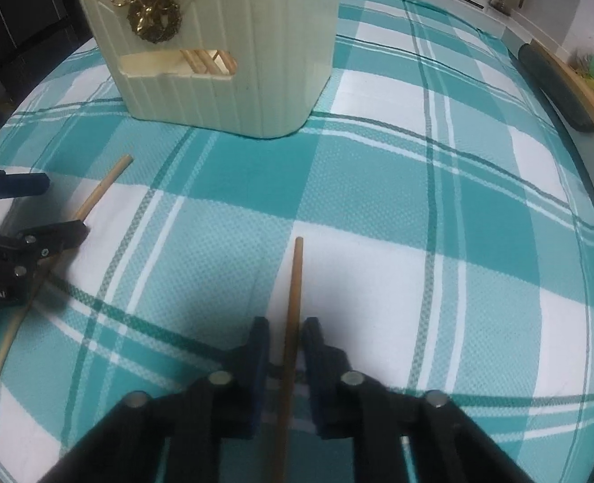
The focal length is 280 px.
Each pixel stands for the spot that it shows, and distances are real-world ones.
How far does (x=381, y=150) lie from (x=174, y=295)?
15.7 centimetres

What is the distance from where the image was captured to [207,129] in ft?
0.585

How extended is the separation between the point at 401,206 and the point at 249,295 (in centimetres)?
10.1

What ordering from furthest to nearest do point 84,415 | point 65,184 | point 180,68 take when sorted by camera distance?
point 65,184, point 180,68, point 84,415

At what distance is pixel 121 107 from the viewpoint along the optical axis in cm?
19.6

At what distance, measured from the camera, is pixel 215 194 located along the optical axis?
0.505 ft

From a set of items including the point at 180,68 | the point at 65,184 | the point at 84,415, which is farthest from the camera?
the point at 65,184

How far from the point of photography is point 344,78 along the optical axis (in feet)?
0.698

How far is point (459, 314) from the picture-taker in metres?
0.128

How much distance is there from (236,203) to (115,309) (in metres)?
0.091

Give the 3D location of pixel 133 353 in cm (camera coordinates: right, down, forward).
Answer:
(-8.2, 5.6, 11.3)

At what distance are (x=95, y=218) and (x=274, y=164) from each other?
0.124 meters

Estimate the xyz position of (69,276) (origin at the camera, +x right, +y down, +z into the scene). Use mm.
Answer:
(-141, 20, 126)

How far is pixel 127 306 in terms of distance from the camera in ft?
0.402

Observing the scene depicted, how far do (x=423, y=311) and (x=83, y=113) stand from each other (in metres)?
0.338

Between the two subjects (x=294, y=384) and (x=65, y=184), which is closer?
(x=294, y=384)

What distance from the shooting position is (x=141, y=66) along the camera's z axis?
13.7cm

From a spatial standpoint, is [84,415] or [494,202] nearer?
[84,415]

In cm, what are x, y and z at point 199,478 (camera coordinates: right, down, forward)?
(-1.9, 4.7, 3.7)

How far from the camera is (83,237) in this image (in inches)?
5.41

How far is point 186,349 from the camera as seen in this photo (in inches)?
4.58

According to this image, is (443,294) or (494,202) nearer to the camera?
(443,294)

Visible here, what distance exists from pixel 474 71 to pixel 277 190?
0.335 metres
